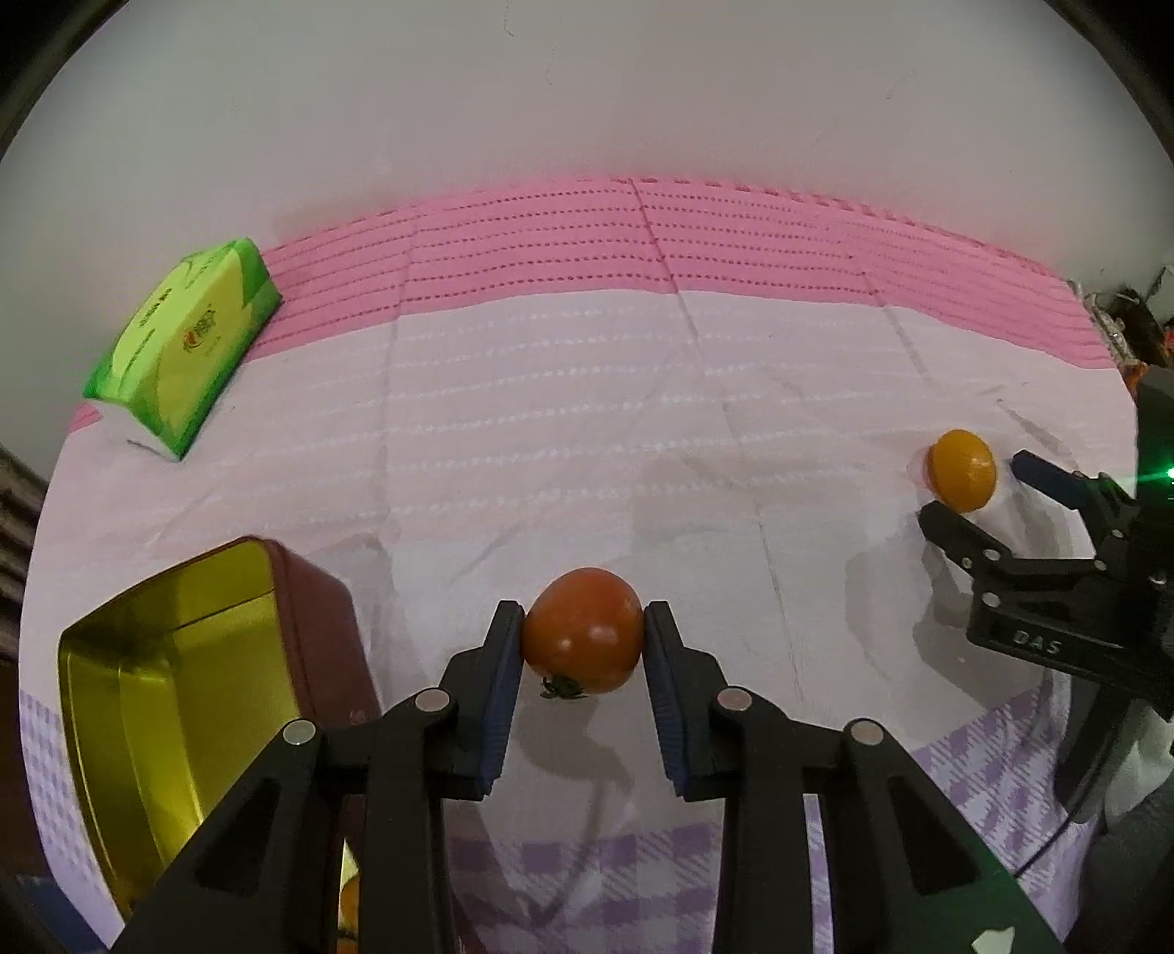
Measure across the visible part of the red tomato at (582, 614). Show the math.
True span ≈ 3.2 cm
Edge pixels: (582, 568), (582, 695)
Span in the image = 695 - 568 = 127 px
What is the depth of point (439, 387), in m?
0.199
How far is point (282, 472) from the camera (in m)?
0.182
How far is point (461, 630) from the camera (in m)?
0.151
